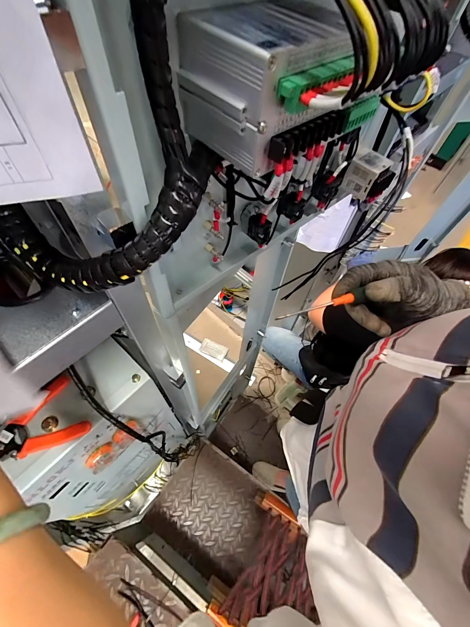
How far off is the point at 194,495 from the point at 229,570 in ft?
0.692

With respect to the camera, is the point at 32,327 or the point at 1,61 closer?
the point at 1,61

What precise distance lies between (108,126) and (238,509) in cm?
102.1

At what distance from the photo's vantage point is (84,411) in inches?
16.08

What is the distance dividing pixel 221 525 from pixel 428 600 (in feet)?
2.898

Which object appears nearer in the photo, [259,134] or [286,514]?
[259,134]

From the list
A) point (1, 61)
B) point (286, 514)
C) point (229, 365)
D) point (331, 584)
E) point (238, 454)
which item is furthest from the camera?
point (229, 365)

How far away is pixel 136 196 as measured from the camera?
203mm

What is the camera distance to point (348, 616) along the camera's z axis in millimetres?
170

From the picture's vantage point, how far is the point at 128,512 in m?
1.386

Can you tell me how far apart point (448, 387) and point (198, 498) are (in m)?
0.899

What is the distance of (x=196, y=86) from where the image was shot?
185mm

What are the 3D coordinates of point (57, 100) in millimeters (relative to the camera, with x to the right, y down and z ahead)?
(-87, -105, 138)

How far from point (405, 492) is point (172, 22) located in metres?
0.322

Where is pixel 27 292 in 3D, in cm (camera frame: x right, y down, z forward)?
(-23.1, -2.4, 31.2)

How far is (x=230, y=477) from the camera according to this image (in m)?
0.931

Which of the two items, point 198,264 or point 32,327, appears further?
point 198,264

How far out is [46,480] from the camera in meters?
0.385

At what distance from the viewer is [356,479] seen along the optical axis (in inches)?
8.64

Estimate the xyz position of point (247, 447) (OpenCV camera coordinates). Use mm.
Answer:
(55, 584, 1219)

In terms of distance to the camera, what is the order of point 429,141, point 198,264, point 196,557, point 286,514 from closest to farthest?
point 198,264 < point 286,514 < point 196,557 < point 429,141

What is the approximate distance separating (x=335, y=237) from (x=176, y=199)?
0.828 metres

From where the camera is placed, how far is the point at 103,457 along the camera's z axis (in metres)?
0.451
